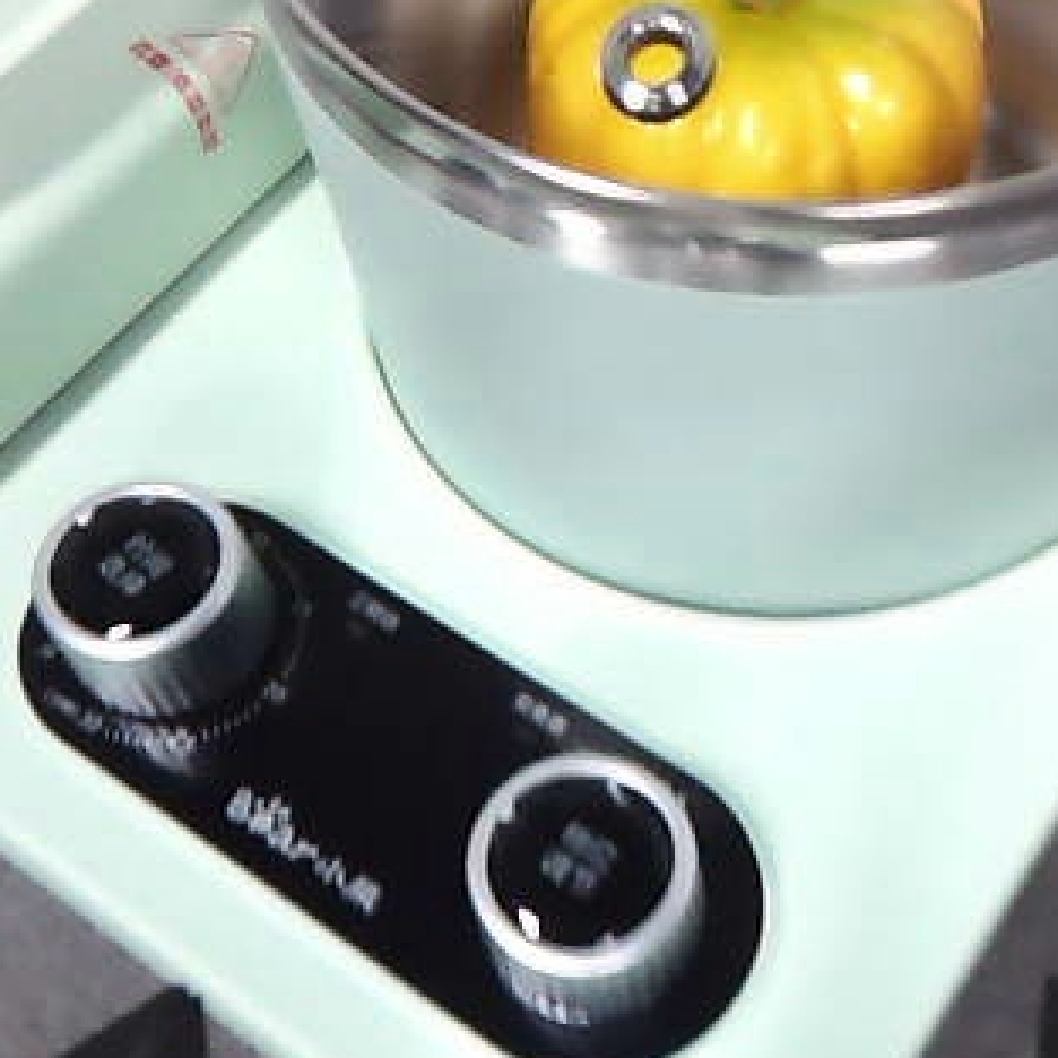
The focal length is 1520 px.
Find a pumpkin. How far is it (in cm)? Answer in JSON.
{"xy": [812, 62], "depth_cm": 24.3}
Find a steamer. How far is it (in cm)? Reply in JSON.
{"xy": [761, 418], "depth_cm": 20.6}
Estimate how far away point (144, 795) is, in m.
0.243
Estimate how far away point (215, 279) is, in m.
0.293
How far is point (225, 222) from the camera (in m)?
0.293
